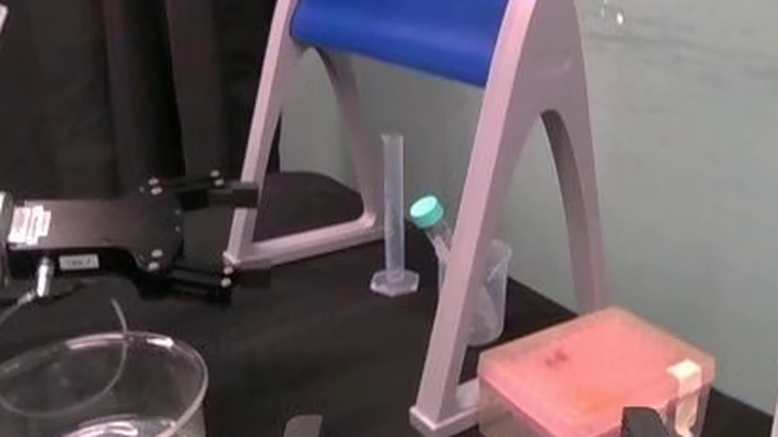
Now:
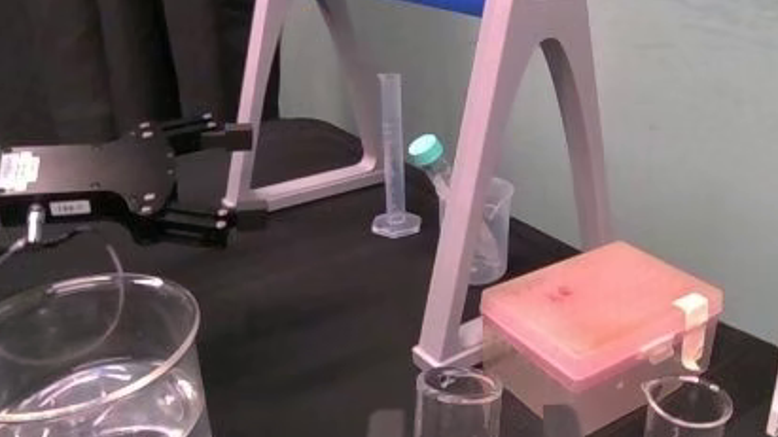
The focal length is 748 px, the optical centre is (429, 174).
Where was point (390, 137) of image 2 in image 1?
[391, 196]
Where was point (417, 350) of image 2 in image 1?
[414, 411]
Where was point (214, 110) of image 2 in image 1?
[220, 165]
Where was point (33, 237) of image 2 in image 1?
[42, 291]
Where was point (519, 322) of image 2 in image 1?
[515, 386]
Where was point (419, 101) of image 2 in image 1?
[419, 158]
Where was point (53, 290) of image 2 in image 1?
[66, 346]
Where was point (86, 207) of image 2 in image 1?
[94, 261]
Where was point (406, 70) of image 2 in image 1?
[407, 130]
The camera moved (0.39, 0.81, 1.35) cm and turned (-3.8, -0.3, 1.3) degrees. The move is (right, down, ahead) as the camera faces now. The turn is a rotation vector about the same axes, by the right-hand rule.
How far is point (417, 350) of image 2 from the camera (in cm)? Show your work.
Match in image 1: (414, 411)
Lens distortion: small
With the camera's turn undone = (414, 411) rotated by (3.8, 0.3, -1.3) degrees = (423, 358)
Disparity in y = 358 - 350 = 8 px, too small to triangulate
Estimated depth ≈ 45.2 cm
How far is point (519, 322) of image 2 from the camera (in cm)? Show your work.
Match in image 1: (515, 386)
Lens distortion: small
With the camera's turn undone = (515, 386) rotated by (3.8, 0.3, -1.3) degrees = (522, 331)
Disparity in y = 331 - 322 = 9 px, too small to triangulate
Estimated depth ≈ 40.6 cm
